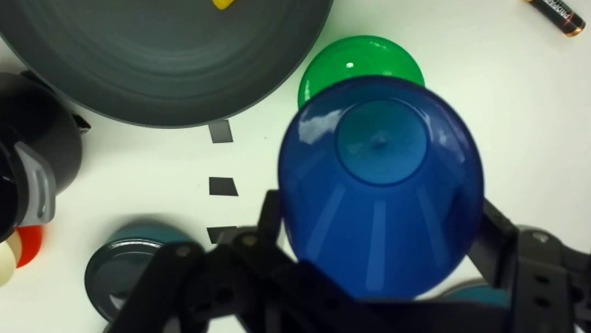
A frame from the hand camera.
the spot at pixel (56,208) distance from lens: 0.368 m
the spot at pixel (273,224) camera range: 0.129 m
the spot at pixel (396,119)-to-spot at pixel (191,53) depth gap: 0.157 m
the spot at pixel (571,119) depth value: 0.324 m
